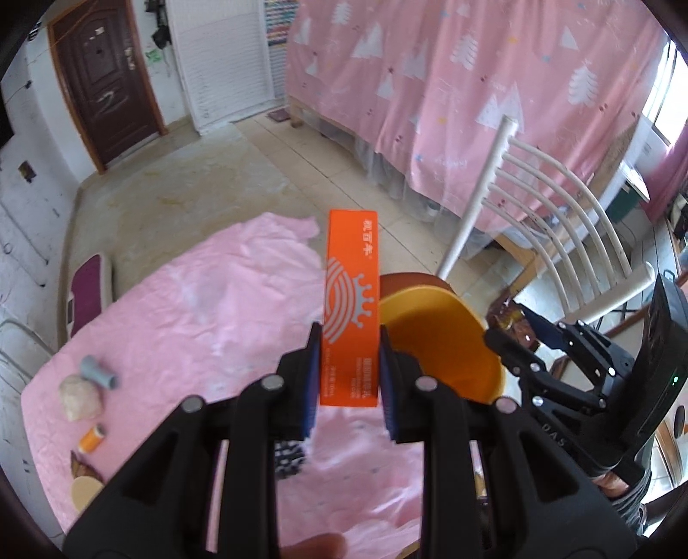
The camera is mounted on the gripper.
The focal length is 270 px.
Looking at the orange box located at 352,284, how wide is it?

2.2 cm

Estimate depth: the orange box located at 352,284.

11.2 cm

